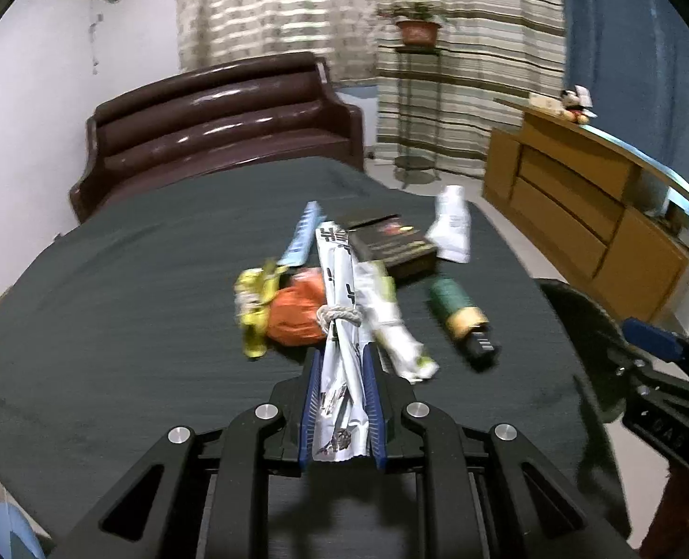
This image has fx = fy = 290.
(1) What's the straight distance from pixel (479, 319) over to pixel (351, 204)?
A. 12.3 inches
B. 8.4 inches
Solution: B. 8.4 inches
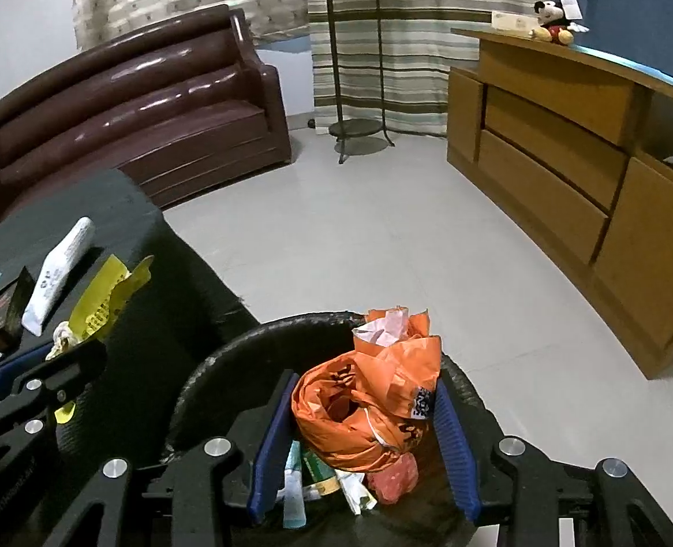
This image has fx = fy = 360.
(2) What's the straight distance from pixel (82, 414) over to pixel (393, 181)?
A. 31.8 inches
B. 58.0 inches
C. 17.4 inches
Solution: B. 58.0 inches
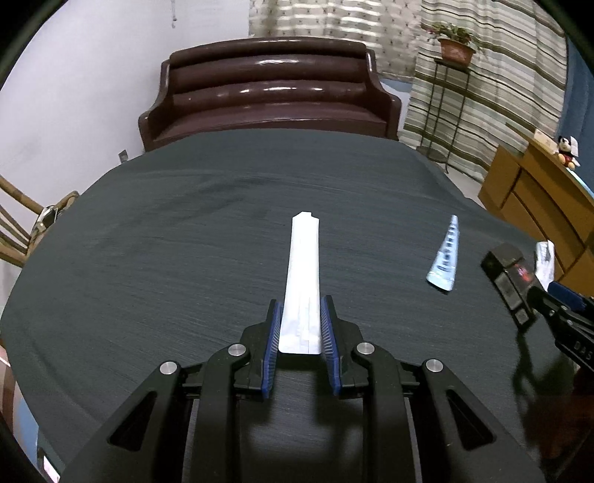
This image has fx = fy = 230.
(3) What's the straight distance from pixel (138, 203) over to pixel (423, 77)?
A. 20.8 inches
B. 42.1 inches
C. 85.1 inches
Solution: C. 85.1 inches
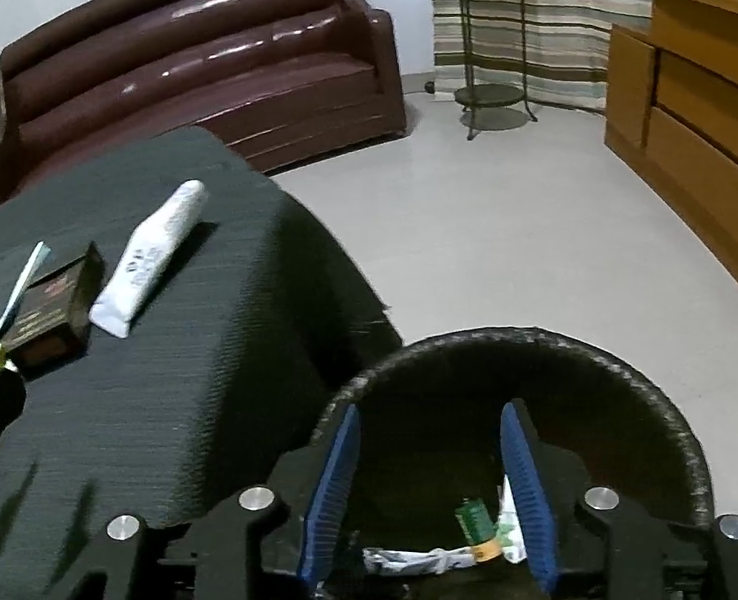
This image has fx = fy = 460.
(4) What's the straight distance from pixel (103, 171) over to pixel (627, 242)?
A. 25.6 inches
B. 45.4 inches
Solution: B. 45.4 inches
